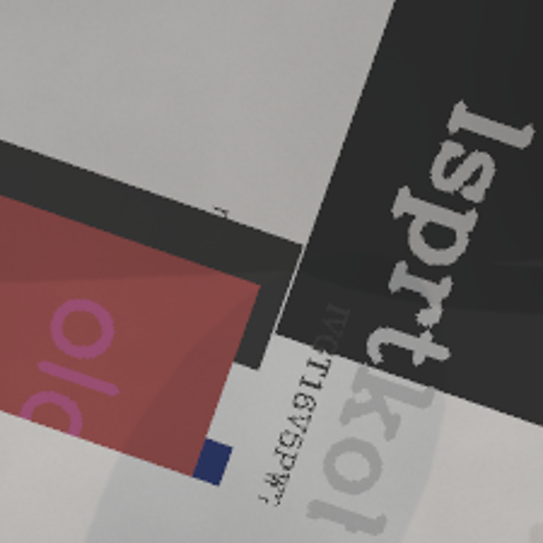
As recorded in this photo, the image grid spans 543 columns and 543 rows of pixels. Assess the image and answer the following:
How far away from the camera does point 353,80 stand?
239mm

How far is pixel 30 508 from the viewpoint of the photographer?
236 mm

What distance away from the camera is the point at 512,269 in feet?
0.804

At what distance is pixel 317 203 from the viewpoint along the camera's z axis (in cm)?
24.0

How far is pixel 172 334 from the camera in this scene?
238 millimetres

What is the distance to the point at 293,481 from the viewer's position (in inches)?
9.52
